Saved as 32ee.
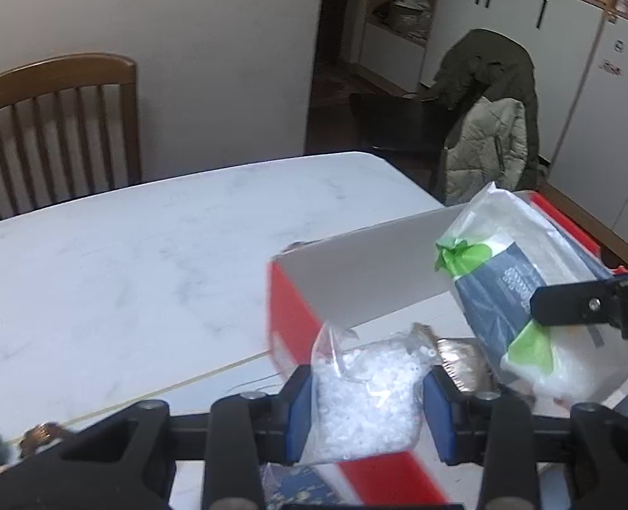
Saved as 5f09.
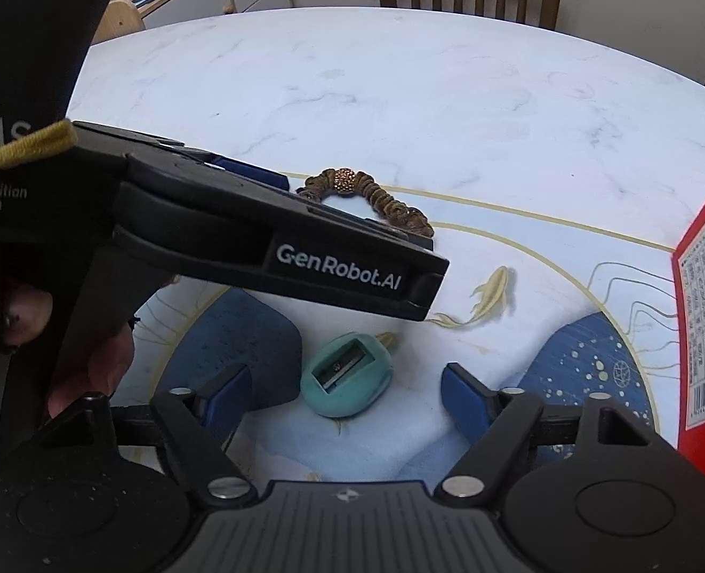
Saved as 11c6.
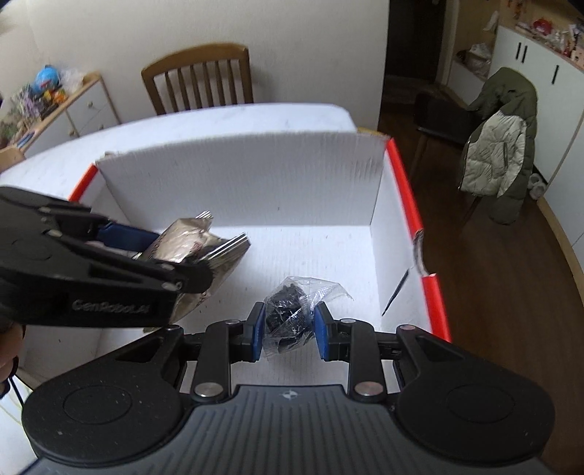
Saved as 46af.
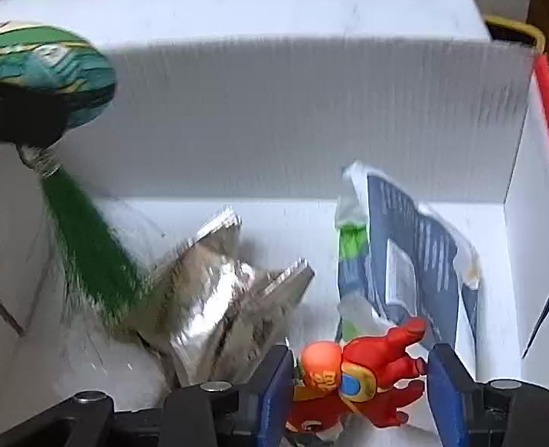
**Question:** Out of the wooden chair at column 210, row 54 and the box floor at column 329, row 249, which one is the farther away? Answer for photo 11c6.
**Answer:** wooden chair

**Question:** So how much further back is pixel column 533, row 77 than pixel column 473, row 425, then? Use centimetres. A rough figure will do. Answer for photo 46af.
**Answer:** 15

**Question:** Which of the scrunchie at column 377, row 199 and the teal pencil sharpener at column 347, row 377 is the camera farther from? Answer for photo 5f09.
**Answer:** scrunchie

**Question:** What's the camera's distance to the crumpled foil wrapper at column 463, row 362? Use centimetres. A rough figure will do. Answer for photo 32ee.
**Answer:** 35

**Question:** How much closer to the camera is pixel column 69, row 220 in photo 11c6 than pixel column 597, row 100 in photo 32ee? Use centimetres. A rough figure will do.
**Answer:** 151

